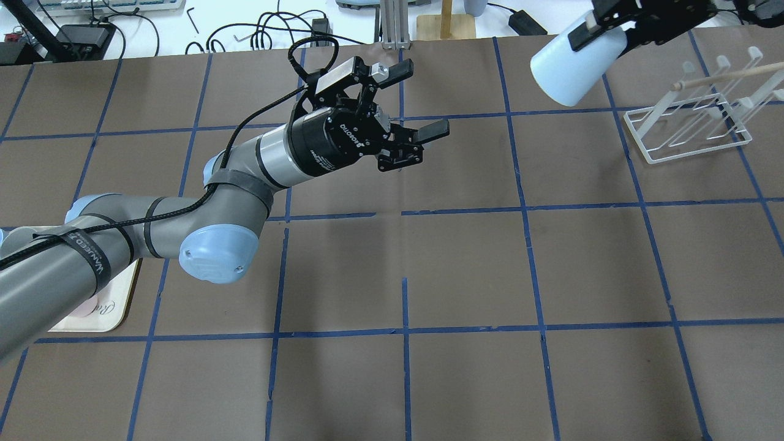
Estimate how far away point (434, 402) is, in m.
0.731
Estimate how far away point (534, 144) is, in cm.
93.9
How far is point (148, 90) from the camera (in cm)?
106.2
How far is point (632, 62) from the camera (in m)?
1.008
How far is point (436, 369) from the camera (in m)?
0.753
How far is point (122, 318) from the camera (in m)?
0.823
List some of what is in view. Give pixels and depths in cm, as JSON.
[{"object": "silver aluminium frame post", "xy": [395, 13], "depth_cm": 97.0}, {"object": "wooden mug tree stand", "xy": [447, 25], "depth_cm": 114.8}, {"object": "black power adapter", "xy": [75, 42], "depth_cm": 122.2}]
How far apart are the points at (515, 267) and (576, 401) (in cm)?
24.9
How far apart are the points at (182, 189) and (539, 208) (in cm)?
76.4
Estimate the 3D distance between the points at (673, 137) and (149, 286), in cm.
111.5
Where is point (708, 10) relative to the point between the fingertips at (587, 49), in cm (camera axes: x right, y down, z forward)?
10.1, -2.0, -5.0
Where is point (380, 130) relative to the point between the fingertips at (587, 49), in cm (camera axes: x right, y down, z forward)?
-23.6, 9.0, 0.6
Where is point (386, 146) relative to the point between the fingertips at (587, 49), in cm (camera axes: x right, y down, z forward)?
-22.9, 10.7, 1.8
